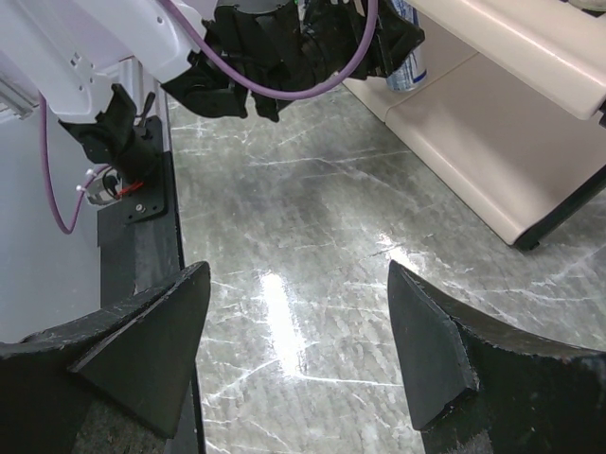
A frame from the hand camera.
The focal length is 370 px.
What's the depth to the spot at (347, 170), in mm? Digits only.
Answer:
505
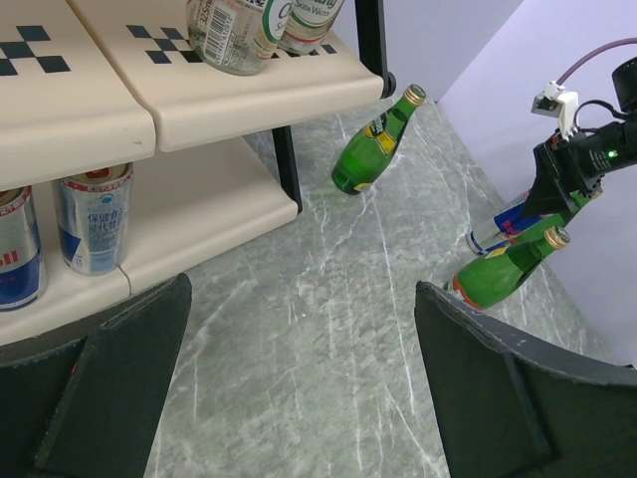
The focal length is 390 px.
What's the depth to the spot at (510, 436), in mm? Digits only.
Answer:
76
